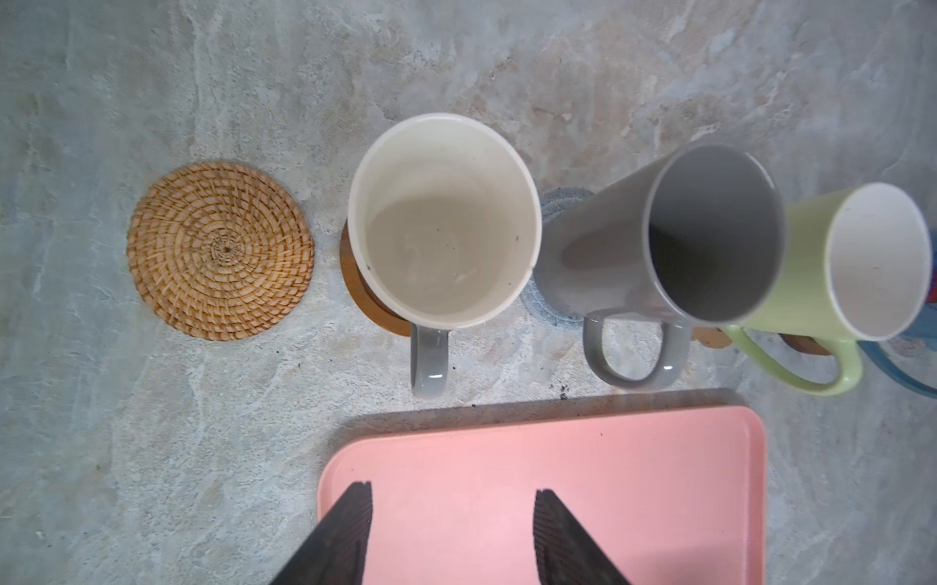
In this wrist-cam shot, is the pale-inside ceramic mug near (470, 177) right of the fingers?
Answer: Yes.
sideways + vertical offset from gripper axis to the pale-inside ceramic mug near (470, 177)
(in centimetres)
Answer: Right 1.1 cm, up 7.0 cm.
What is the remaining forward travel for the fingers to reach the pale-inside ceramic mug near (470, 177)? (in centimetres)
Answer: 11.3 cm.
